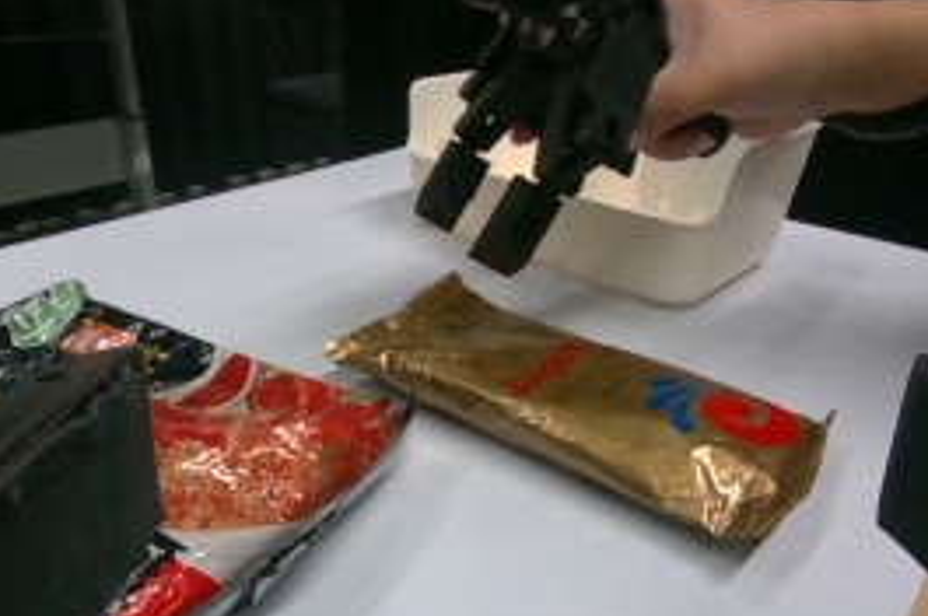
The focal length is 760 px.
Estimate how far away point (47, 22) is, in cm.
173.8
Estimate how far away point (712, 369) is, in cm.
37.2
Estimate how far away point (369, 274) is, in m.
0.453
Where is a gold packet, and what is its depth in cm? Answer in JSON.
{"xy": [702, 449], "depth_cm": 27.1}
